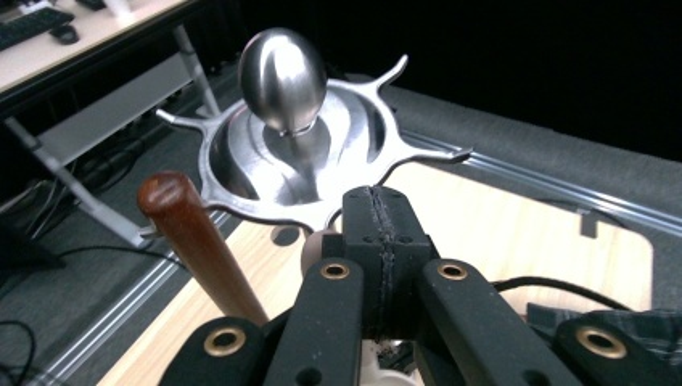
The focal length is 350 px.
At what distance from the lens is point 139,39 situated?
1.01 meters

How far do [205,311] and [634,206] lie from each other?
5.049 feet

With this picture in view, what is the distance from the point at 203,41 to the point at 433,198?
6.794 feet

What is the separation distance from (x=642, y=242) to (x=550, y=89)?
39.42 inches

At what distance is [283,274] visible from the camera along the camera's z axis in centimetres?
54.3

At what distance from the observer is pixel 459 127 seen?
1.68 meters

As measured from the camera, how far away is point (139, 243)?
4.634 feet

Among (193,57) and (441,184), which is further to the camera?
(193,57)

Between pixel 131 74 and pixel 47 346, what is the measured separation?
3.752 feet

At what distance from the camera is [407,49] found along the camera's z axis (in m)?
1.57

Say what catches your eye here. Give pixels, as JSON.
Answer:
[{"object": "egg-shaped knob", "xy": [282, 76]}, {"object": "star-shaped hook crown", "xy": [242, 161]}]

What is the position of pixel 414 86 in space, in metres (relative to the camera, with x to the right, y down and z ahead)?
(0.357, -0.524, 1.705)

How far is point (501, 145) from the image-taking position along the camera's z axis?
1580 mm

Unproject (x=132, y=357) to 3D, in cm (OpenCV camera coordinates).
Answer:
(-28.9, 22.8, 47.9)

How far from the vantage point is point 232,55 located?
237.1 cm

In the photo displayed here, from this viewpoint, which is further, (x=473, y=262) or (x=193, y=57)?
(x=193, y=57)

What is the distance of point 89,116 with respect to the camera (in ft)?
4.84

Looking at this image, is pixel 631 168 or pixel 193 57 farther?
pixel 193 57
